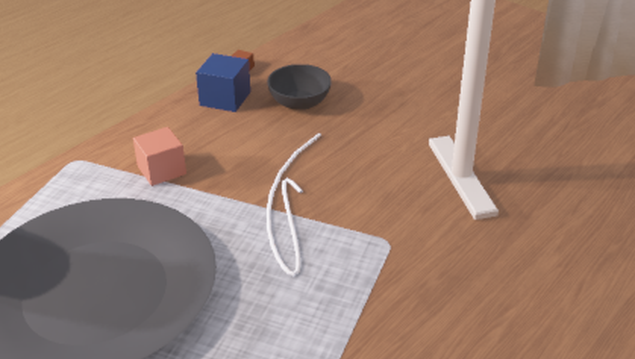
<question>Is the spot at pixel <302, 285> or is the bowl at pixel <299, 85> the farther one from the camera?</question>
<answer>Of the spot at pixel <302, 285> and the bowl at pixel <299, 85>, the one farther from the camera is the bowl at pixel <299, 85>.</answer>
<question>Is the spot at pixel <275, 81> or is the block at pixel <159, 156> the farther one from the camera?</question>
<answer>Of the spot at pixel <275, 81> and the block at pixel <159, 156>, the one farther from the camera is the spot at pixel <275, 81>.</answer>
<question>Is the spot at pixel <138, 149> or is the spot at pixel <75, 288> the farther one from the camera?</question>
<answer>Of the spot at pixel <138, 149> and the spot at pixel <75, 288>, the one farther from the camera is the spot at pixel <138, 149>.</answer>
